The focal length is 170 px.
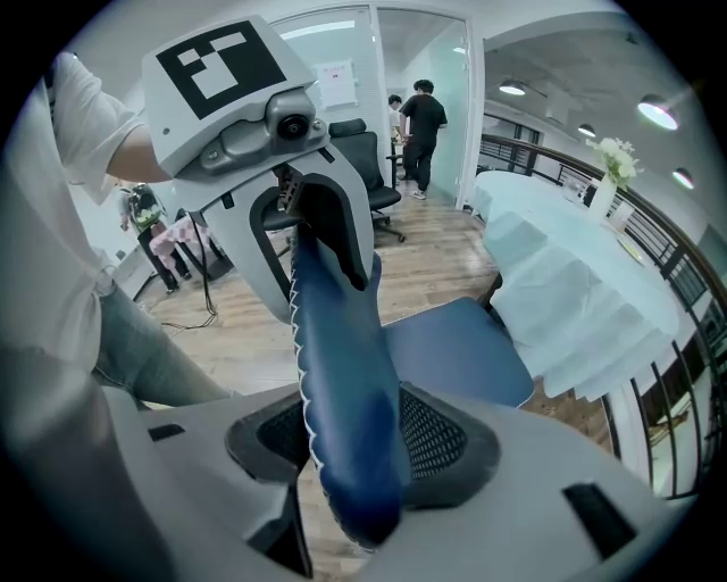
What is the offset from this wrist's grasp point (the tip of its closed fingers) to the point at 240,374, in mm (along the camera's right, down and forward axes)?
(-766, 432, 773)

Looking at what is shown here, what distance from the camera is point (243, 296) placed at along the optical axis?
4.317ft

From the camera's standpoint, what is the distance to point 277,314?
0.108m

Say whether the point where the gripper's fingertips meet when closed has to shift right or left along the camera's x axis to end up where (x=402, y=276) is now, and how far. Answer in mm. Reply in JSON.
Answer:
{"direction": "right", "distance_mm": 292}

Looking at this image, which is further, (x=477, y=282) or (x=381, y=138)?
(x=381, y=138)

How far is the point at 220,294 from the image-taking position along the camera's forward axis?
4.479 ft

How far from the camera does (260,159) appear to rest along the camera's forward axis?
79mm

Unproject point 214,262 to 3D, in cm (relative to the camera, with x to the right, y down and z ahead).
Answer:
(-188.0, -43.9, 172.4)

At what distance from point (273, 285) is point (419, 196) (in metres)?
2.643

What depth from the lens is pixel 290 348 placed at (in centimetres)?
98.0

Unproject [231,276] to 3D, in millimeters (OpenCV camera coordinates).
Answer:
(-1388, -211, 1524)

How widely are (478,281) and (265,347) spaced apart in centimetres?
155.2

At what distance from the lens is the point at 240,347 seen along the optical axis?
100.3 centimetres

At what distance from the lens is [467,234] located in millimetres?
1530

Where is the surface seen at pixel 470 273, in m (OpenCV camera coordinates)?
(0.817, -0.180, 1.178)

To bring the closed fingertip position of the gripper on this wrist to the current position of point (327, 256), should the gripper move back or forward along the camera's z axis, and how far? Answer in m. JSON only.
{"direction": "forward", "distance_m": 0.036}

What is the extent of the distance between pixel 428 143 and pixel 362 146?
39.89 inches

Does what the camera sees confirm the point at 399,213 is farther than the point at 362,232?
Yes

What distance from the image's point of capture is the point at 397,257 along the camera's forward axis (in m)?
1.382

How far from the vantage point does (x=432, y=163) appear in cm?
203.3

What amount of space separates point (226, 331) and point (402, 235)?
1.665m

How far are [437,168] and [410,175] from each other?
0.414 meters

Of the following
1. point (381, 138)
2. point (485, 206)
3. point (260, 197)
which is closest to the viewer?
point (260, 197)

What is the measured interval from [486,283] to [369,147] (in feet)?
4.971

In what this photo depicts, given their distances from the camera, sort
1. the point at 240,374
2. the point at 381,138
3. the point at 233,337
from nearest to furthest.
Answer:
the point at 240,374 < the point at 233,337 < the point at 381,138

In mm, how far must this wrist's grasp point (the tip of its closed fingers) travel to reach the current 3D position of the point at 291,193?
150

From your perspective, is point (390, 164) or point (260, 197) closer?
point (260, 197)
